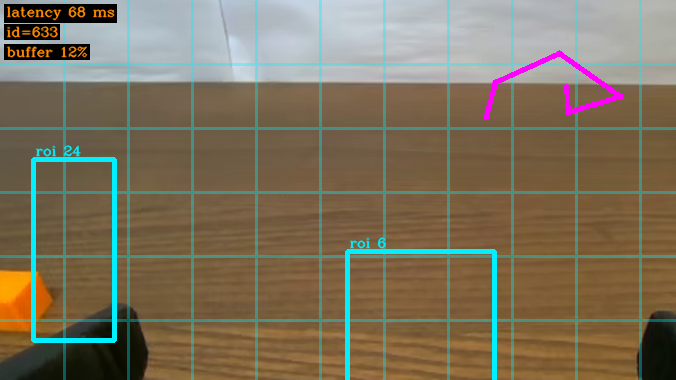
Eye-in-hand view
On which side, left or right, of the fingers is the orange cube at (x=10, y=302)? left
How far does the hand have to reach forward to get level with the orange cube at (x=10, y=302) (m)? 0.157
